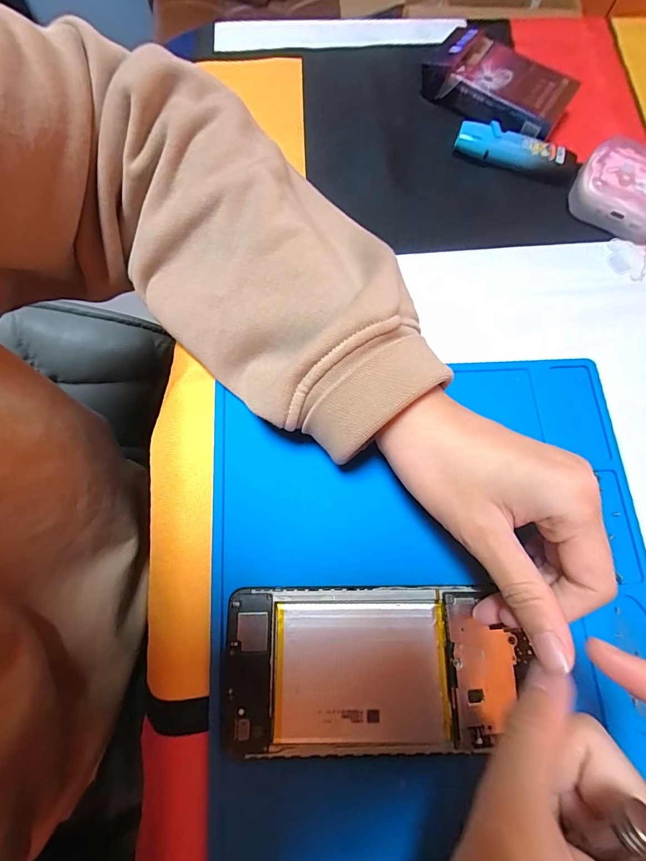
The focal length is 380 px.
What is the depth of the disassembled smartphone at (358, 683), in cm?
18.1
